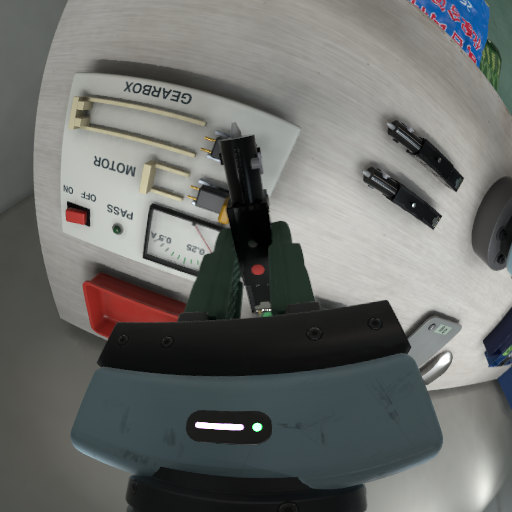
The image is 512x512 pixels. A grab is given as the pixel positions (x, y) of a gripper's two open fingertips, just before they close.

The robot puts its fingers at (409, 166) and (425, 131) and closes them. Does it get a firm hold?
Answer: Yes

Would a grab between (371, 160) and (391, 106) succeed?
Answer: No

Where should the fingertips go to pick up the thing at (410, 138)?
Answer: [[416, 170], [432, 138]]

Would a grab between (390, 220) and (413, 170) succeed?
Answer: Yes

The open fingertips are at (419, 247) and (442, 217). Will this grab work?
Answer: No

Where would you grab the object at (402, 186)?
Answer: [[392, 212], [411, 180]]

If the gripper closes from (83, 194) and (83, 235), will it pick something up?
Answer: Yes

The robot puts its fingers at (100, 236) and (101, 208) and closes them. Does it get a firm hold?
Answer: No

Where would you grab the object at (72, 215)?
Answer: [[78, 200], [78, 228]]

